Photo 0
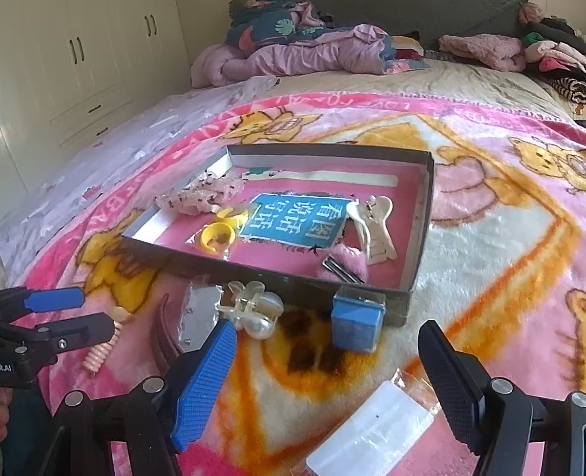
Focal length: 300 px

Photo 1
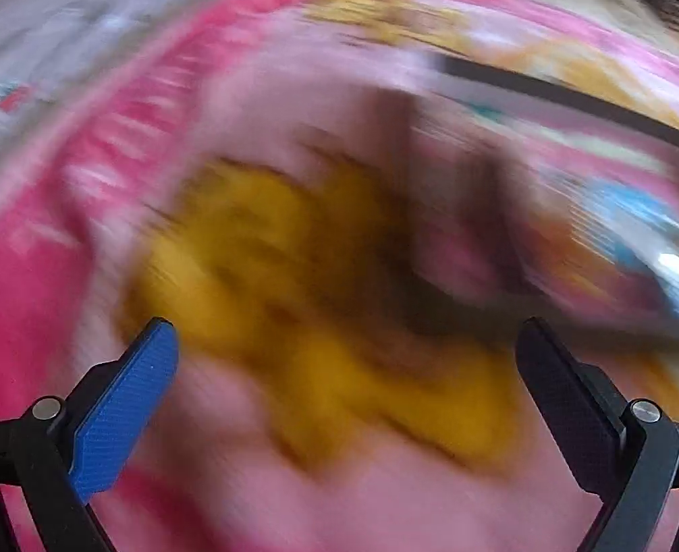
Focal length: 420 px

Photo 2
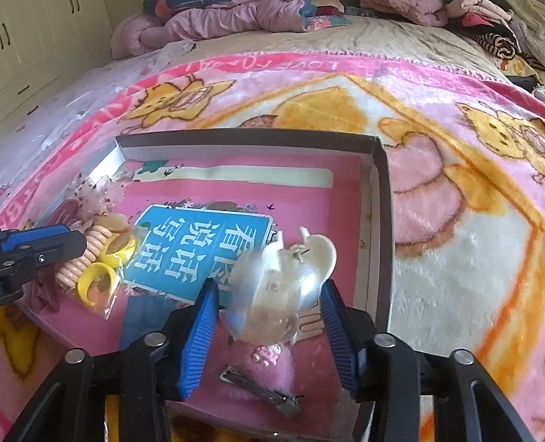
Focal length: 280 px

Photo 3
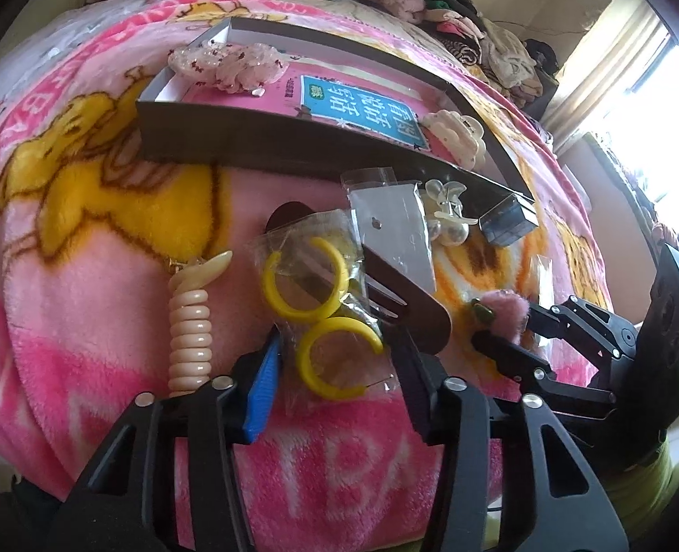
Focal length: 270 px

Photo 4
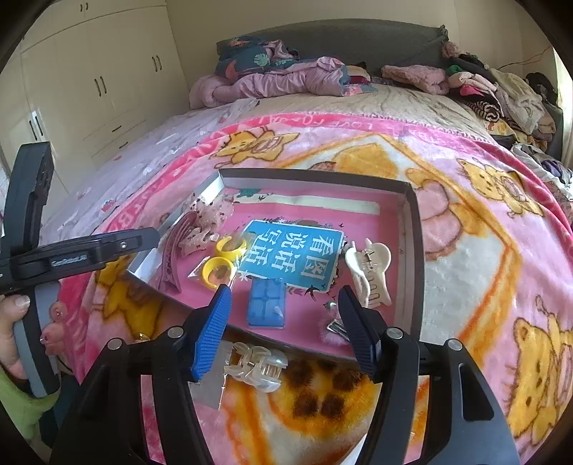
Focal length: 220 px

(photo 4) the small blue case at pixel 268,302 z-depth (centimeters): 17.9
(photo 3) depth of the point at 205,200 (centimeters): 12.3
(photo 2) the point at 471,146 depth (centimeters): 25.8
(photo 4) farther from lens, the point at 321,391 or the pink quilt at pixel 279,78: pink quilt at pixel 279,78
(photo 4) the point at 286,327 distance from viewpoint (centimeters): 18.5
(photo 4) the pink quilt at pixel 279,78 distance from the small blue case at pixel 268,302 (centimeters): 131.1
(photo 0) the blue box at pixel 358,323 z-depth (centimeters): 17.0
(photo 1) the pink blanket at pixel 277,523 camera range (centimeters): 13.8
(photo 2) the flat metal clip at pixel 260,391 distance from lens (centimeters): 11.3
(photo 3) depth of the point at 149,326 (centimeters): 9.3
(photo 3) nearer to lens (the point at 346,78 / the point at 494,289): point at 494,289
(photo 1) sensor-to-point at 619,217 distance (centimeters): 24.6
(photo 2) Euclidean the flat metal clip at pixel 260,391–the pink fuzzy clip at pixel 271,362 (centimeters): 1.6
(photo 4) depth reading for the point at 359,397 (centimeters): 13.2
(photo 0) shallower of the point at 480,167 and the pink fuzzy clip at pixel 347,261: pink fuzzy clip at pixel 347,261
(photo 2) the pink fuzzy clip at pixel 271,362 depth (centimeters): 11.6
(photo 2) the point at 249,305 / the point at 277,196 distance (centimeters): 13.6
